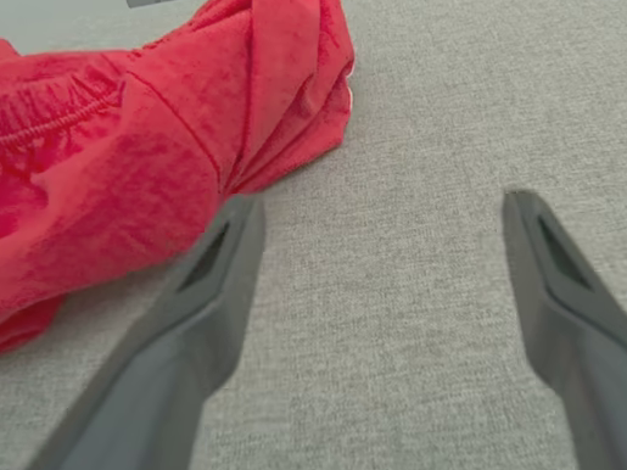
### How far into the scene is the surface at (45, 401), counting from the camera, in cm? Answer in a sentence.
The surface at (45, 401) sits 19.4cm from the camera.

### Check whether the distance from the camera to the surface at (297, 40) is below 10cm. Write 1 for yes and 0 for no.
0

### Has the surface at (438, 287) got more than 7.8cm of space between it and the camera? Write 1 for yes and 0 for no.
1

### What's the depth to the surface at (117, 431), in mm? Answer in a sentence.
The z-distance from the camera to the surface at (117, 431) is 70mm.

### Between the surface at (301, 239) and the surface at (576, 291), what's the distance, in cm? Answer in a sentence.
Measured in 3D, the distance from the surface at (301, 239) to the surface at (576, 291) is 13.8cm.

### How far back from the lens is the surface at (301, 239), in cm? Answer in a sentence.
The range from the camera to the surface at (301, 239) is 21.4cm.

